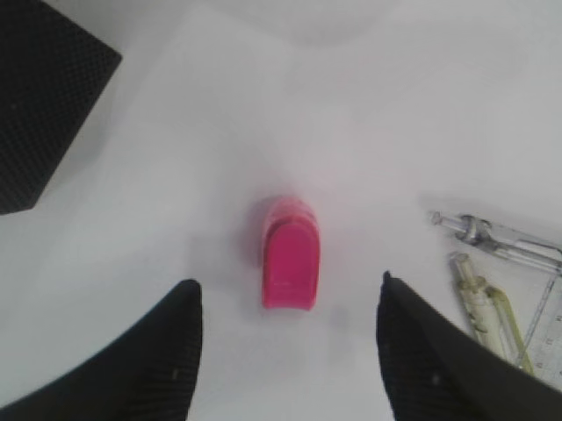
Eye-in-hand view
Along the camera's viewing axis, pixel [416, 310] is 99 millimetres out.
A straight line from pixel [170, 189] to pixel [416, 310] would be 109 millimetres long.
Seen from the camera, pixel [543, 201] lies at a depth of 175 millimetres.
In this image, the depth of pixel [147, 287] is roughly 175 millimetres.
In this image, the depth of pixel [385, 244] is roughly 175 millimetres.
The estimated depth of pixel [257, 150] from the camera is 172 millimetres.
